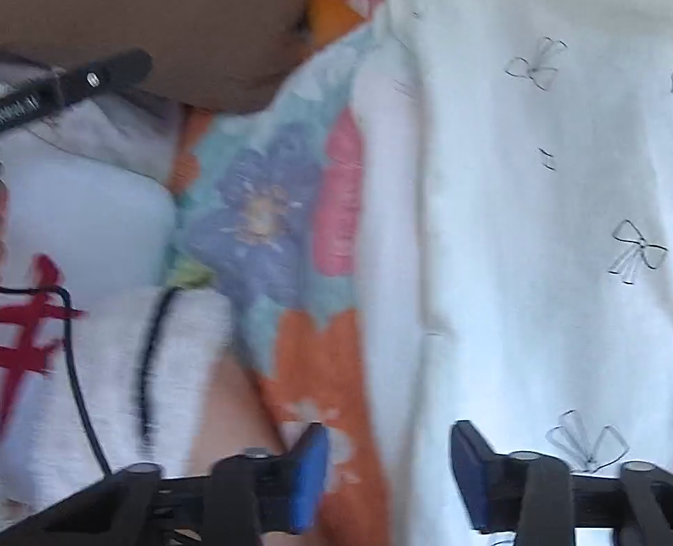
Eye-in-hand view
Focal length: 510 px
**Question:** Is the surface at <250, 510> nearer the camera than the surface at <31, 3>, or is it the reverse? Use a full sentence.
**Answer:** Of the surface at <250, 510> and the surface at <31, 3>, the shallower in depth is the surface at <250, 510>.

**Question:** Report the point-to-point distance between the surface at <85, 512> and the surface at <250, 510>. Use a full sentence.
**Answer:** The distance from the surface at <85, 512> to the surface at <250, 510> is 1.2 in.

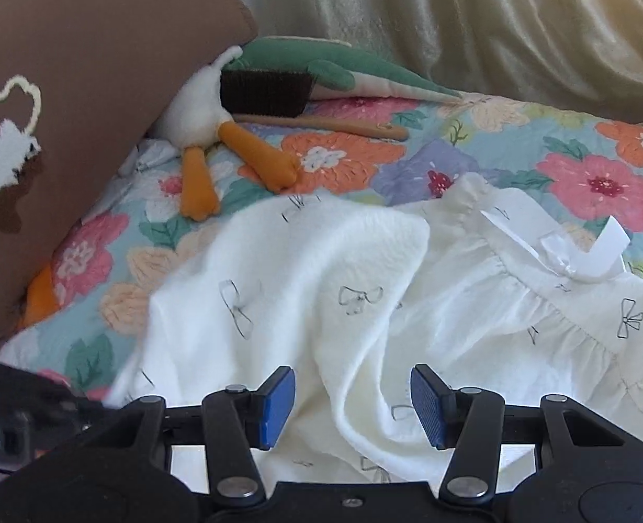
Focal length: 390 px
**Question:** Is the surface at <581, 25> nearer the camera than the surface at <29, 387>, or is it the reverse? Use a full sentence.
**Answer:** Of the surface at <581, 25> and the surface at <29, 387>, the shallower in depth is the surface at <29, 387>.

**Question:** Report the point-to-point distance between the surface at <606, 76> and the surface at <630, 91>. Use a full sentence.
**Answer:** The distance from the surface at <606, 76> to the surface at <630, 91> is 2.1 in.

